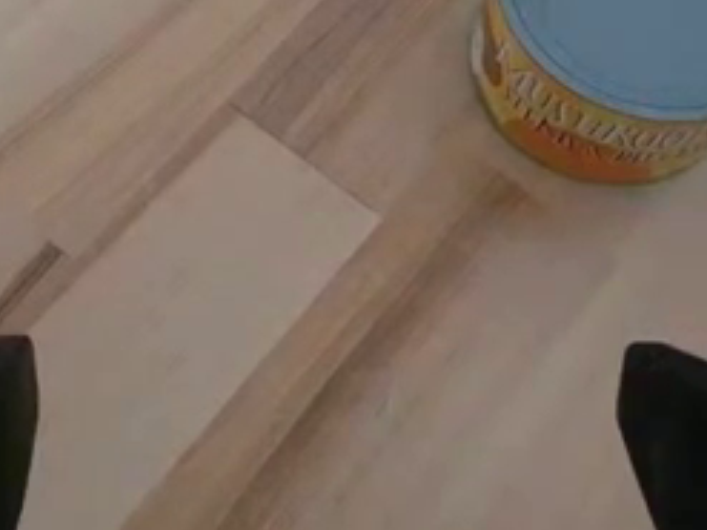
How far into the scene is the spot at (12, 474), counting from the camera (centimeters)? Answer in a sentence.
The spot at (12, 474) has a depth from the camera of 10 cm.
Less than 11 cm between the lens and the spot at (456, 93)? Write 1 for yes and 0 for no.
0
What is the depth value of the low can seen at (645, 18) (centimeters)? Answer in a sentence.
The low can seen at (645, 18) has a depth from the camera of 20 cm.
